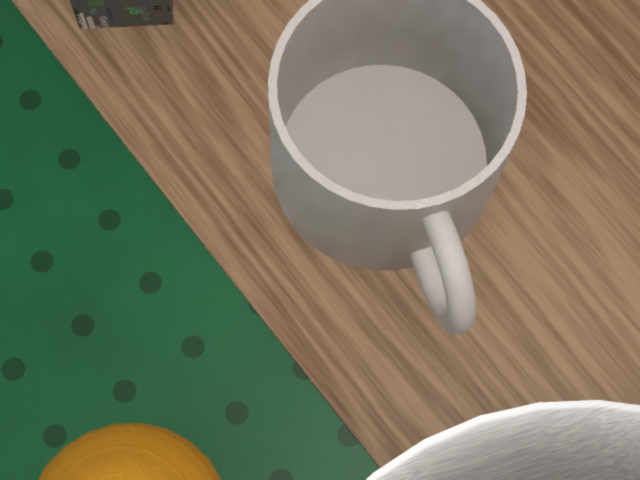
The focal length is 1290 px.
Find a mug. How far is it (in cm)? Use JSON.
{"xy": [395, 134], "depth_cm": 50.2}
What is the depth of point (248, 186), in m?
0.499
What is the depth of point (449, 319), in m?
0.436
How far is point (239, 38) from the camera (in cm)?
51.7
